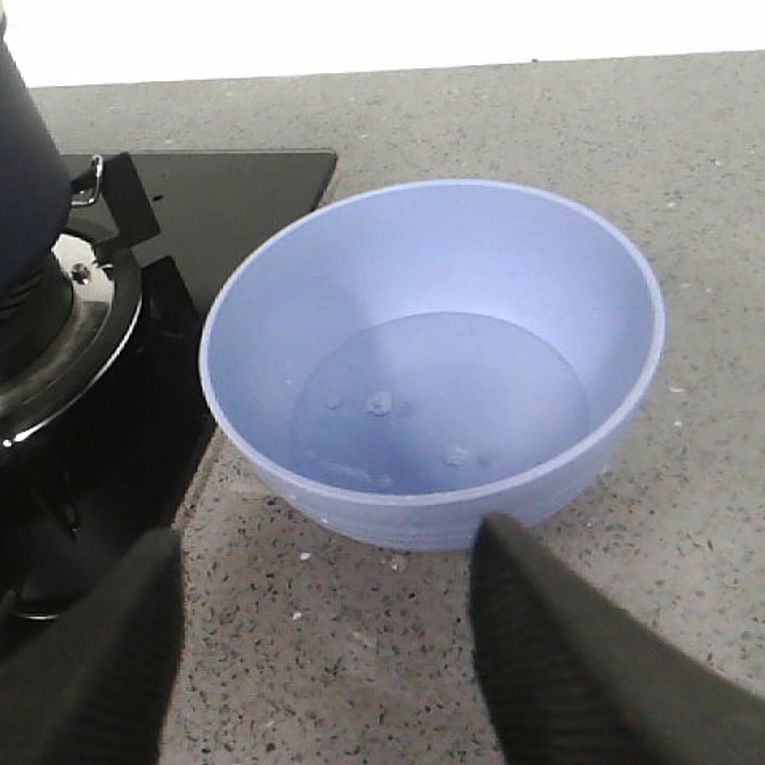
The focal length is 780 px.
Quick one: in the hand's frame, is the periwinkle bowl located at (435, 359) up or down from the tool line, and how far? Down by 3.7 centimeters
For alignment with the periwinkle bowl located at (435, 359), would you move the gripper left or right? right
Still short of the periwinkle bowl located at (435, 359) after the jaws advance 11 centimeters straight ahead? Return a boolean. True
